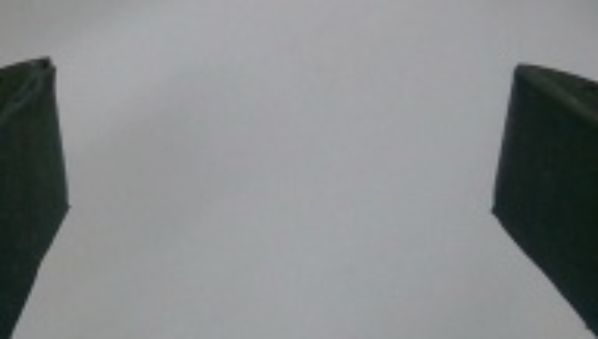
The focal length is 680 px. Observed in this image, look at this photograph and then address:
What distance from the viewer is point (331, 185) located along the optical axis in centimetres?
23.0

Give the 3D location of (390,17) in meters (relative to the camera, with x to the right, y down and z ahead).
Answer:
(0.037, -0.063, 0.279)

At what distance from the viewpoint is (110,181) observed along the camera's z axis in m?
0.200

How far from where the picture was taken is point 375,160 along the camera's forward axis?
242 mm

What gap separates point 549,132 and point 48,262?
13.7 centimetres

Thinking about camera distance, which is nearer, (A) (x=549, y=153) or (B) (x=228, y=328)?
(A) (x=549, y=153)

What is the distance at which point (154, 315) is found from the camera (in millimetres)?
187

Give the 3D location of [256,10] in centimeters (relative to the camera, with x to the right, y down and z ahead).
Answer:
(-1.6, -6.1, 25.4)

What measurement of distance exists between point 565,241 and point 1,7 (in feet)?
0.614

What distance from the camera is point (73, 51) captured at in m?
0.215

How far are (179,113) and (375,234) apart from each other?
0.250 ft

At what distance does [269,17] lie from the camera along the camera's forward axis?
255 mm

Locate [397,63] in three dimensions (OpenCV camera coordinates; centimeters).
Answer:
(3.8, -4.2, 26.8)

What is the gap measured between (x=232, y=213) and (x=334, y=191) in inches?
1.50

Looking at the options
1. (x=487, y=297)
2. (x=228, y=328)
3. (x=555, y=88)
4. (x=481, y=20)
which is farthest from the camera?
(x=481, y=20)

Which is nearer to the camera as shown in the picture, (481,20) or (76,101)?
(76,101)

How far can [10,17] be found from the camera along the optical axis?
21.2cm

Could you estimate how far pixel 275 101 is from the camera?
237 millimetres

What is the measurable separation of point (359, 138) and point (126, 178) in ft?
0.282

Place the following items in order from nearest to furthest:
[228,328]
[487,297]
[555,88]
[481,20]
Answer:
[555,88]
[228,328]
[487,297]
[481,20]

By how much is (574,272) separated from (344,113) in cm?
15.4

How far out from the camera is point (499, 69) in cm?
28.9

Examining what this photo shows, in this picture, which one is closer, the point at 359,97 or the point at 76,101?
the point at 76,101
